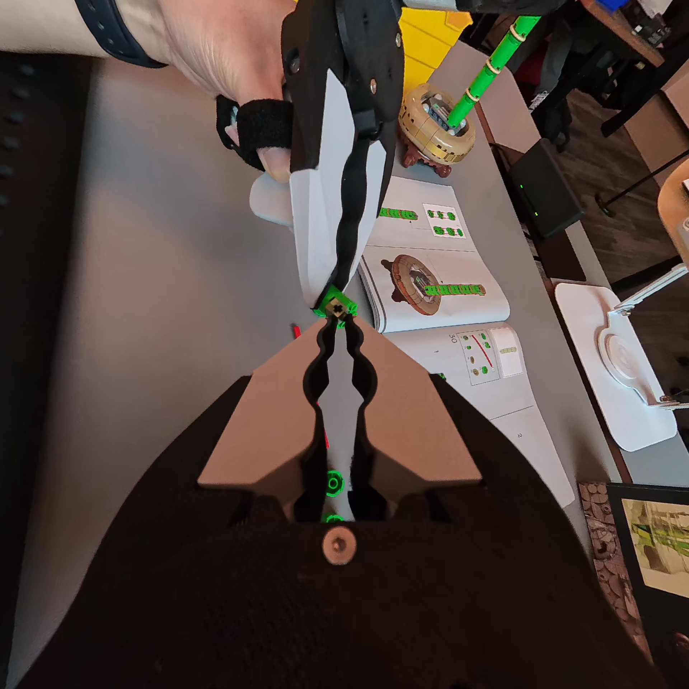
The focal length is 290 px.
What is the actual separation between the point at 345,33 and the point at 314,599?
0.614ft

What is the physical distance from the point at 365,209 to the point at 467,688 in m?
0.178

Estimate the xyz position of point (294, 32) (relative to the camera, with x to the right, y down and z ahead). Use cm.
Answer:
(-2.0, -12.1, 11.2)

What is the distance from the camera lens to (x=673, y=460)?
37.9 cm

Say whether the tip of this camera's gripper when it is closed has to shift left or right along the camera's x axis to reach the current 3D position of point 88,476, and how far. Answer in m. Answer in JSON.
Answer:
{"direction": "left", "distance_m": 0.137}

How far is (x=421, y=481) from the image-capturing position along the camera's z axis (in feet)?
0.211

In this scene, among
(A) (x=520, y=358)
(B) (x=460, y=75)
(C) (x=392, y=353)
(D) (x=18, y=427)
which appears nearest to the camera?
(C) (x=392, y=353)

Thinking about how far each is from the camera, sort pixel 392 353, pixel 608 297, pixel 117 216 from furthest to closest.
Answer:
pixel 608 297, pixel 117 216, pixel 392 353

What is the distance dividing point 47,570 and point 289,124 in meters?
0.242

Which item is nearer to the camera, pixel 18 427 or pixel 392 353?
pixel 392 353

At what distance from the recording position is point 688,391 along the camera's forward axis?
1958mm

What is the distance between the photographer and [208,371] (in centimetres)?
19.7

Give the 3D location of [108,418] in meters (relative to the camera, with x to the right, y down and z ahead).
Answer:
(-0.137, 0.043, 0.168)

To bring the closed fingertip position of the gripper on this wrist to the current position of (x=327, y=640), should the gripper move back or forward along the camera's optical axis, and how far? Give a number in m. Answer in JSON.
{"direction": "back", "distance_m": 0.113}

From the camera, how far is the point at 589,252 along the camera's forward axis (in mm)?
487

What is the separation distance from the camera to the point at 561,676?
3.8cm

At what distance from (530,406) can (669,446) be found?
259mm

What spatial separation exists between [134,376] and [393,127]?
22.2cm

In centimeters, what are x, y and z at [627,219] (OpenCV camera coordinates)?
(256.0, -113.2, 261.5)

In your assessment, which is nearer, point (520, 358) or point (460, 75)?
point (520, 358)

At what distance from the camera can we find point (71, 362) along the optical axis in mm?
170

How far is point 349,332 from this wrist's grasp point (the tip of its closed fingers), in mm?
30

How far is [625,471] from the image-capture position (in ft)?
1.097

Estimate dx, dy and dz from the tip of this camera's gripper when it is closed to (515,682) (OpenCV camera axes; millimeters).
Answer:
(24, 56, -116)

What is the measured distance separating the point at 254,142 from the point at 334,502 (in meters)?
0.219

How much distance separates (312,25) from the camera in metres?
0.110

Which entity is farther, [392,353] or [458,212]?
[458,212]
